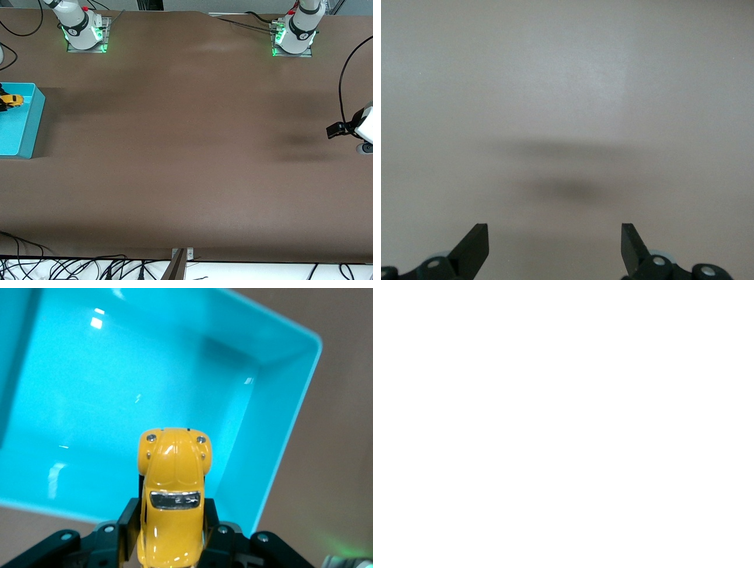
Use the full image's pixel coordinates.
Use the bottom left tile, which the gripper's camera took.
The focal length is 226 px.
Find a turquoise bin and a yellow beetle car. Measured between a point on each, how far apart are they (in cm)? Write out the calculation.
Turquoise bin: at (274, 434), depth ≈ 26.0 cm
Yellow beetle car: at (173, 493), depth ≈ 13.3 cm
Difference across the image ≈ 11.3 cm
Depth difference = 26.0 - 13.3 = 12.7 cm
Distance = sqrt(difference across the image^2 + depth difference^2) = sqrt(11.3^2 + 12.7^2) = 17.0 cm
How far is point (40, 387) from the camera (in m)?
0.269
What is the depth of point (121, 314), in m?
0.278
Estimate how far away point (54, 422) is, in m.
0.277
